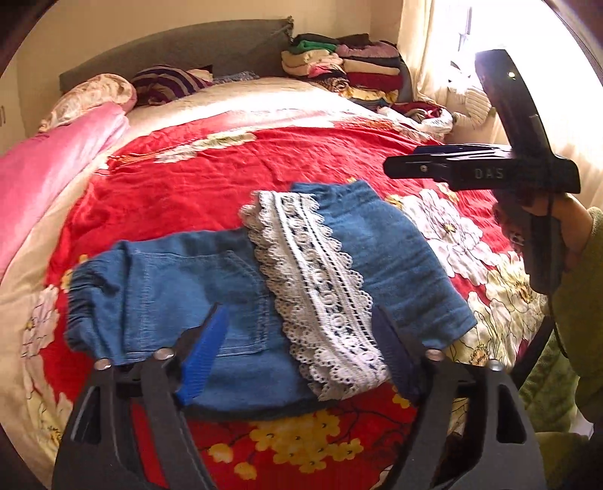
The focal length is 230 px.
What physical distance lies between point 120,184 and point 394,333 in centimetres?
44.0

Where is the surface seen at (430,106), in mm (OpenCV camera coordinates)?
(979, -1055, 1263)

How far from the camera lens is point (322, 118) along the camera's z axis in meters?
0.551

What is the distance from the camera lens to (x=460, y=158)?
0.113 metres

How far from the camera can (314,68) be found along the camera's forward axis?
1.285 metres

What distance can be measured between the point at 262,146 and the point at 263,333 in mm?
345

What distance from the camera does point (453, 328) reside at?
0.157 m

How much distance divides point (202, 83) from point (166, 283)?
1.578 metres

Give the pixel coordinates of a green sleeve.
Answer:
[573, 302]

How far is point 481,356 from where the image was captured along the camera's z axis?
16.2cm

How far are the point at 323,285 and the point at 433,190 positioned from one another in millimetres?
261

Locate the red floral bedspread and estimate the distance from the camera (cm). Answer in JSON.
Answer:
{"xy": [196, 189], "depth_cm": 29.3}

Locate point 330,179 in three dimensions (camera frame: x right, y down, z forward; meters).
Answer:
(0.046, -0.101, 0.327)

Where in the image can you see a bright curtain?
(426, 57)

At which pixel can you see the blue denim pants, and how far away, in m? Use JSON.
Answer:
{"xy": [181, 278], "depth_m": 0.173}

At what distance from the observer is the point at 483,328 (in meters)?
0.178

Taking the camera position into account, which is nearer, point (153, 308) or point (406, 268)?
point (153, 308)

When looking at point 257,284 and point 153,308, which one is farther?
point 257,284

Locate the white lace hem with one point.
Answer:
(313,264)

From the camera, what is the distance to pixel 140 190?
0.288m

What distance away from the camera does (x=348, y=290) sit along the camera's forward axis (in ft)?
0.590

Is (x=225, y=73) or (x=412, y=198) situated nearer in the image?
(x=412, y=198)
